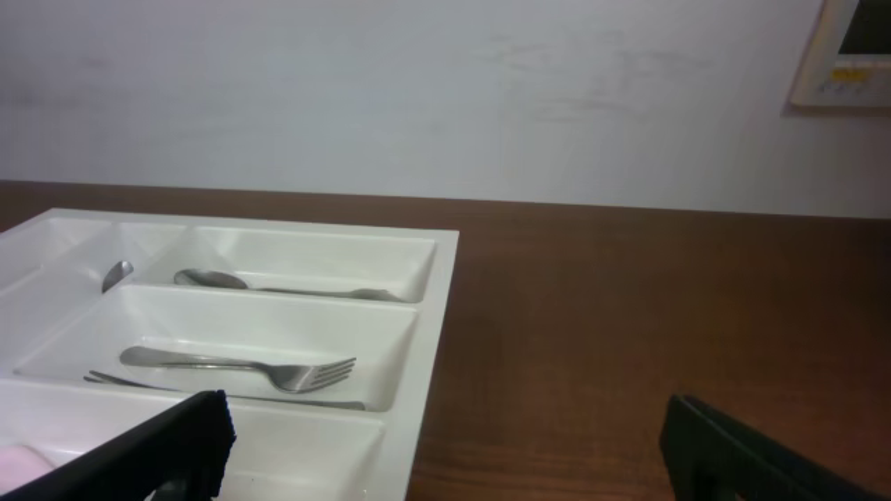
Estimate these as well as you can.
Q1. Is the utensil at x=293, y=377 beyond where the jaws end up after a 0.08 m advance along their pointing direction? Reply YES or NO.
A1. YES

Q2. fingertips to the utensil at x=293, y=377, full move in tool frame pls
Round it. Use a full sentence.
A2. You'd move 0.11 m to the left, 0.15 m down and 0.19 m forward.

